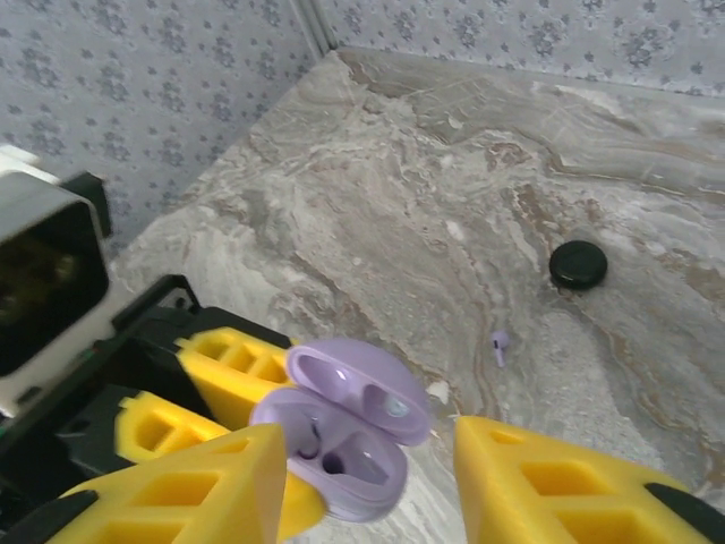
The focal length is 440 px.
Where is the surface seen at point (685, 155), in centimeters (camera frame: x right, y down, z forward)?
(32.0, -11.5, 43.6)

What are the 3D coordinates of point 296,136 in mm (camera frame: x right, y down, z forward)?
(-105, -207, 680)

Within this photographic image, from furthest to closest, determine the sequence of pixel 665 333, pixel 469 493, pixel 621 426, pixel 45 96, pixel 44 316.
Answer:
pixel 45 96 → pixel 665 333 → pixel 621 426 → pixel 44 316 → pixel 469 493

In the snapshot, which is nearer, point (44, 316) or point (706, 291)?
point (44, 316)

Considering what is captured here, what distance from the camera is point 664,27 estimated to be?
1.420ft

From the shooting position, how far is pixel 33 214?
0.395 feet

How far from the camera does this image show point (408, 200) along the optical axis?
1.738 ft

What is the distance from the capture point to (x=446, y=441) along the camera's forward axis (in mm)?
365

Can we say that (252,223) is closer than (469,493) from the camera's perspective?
No

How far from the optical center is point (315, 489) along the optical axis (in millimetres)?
119

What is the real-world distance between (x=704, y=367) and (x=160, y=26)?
0.756 m

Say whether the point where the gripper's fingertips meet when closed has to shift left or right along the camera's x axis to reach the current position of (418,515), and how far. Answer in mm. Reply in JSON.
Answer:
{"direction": "right", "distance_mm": 41}

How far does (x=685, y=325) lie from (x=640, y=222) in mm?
109

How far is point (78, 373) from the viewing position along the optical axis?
0.146 meters

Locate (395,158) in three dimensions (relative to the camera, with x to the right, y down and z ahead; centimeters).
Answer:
(4.1, -14.8, 57.8)

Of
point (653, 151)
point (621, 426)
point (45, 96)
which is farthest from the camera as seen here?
point (45, 96)

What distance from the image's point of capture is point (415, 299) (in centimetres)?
45.0

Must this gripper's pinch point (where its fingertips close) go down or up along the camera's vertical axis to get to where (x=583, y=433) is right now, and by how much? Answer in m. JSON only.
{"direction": "down", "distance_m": 0.088}

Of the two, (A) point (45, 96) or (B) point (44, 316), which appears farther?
(A) point (45, 96)

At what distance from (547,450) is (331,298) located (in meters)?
0.418

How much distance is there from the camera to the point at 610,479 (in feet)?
0.209

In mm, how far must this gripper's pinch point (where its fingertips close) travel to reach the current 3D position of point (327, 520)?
318

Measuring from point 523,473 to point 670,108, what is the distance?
1.802 ft

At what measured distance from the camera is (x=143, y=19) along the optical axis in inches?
24.01

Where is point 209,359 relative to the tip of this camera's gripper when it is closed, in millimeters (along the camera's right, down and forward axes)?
(-55, -5, 61)

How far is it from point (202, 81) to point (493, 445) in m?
0.765

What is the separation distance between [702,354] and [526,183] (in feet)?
0.767
